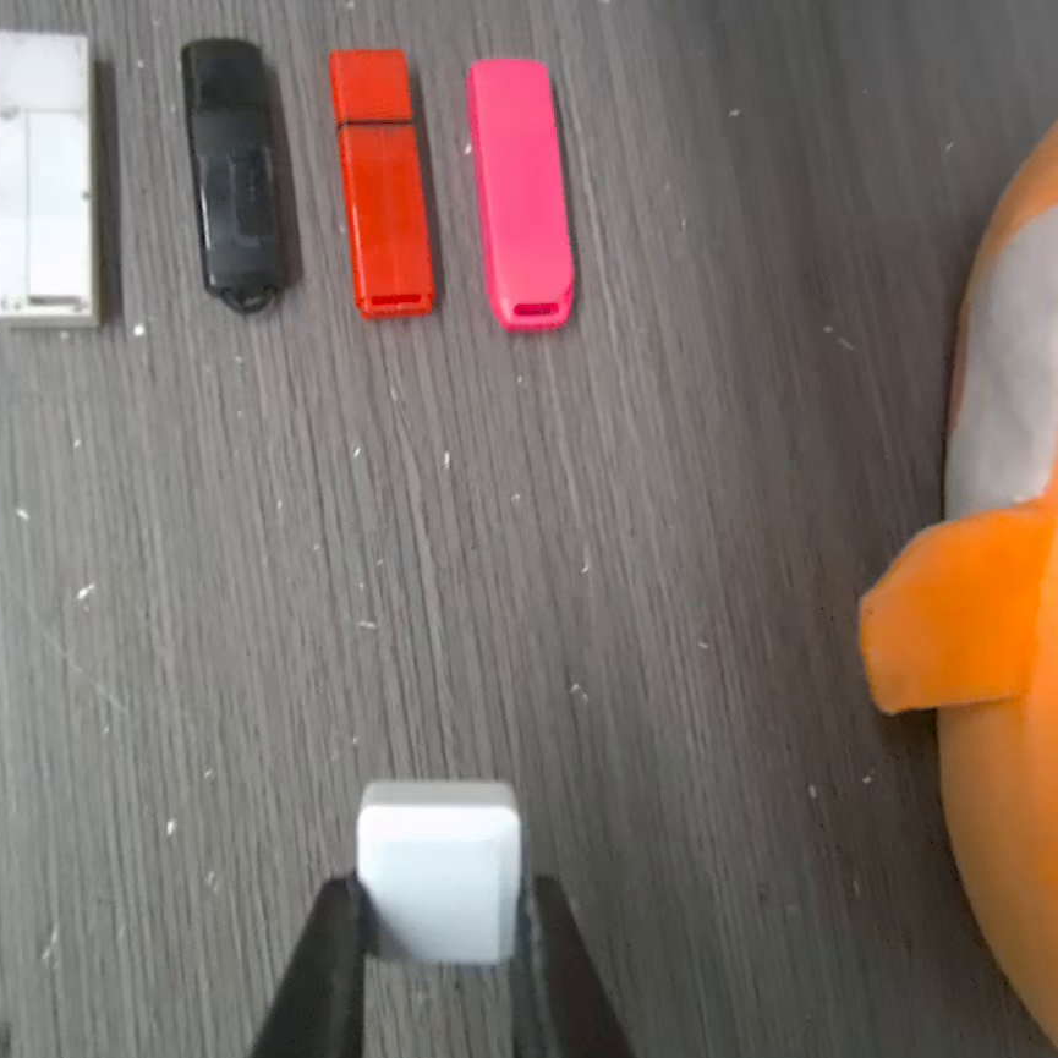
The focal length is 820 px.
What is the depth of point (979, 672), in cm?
15.0
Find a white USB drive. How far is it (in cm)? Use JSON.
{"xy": [45, 234], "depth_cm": 16.1}
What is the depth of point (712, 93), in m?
0.206
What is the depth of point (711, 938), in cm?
17.5
